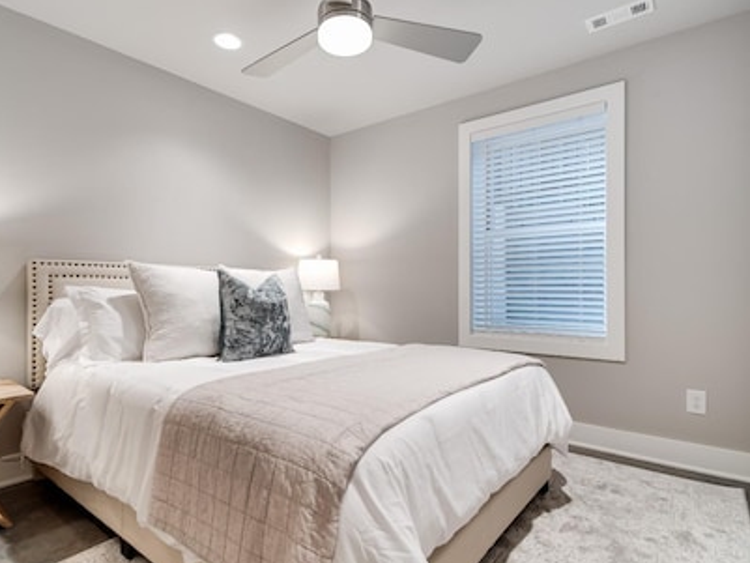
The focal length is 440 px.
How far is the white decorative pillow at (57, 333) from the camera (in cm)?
224.4
